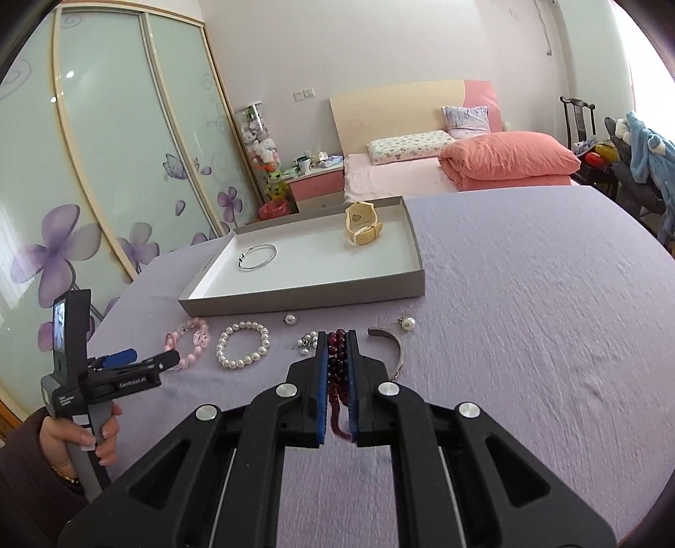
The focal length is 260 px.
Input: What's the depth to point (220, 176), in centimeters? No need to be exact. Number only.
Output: 175
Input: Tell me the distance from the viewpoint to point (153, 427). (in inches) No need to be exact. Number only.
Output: 8
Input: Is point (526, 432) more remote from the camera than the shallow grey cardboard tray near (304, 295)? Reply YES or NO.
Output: NO
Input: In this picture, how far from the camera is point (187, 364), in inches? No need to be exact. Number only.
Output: 10
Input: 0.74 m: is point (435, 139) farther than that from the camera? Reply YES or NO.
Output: YES
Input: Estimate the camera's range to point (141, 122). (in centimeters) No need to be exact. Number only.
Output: 96
